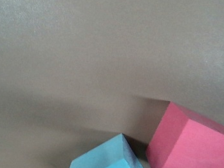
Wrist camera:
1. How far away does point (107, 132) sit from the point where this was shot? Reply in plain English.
Point (107, 132) sits about 10 inches away.
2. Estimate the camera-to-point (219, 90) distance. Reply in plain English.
Maybe 10 inches.
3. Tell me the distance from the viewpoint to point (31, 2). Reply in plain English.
Around 9 inches.
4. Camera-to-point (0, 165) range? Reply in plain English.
Roughly 10 inches from the viewpoint.
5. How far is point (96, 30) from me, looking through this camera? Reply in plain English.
I'd say 9 inches.
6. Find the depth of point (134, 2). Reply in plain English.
It's 9 inches away.
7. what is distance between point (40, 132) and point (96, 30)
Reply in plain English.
Straight line: 5 inches.
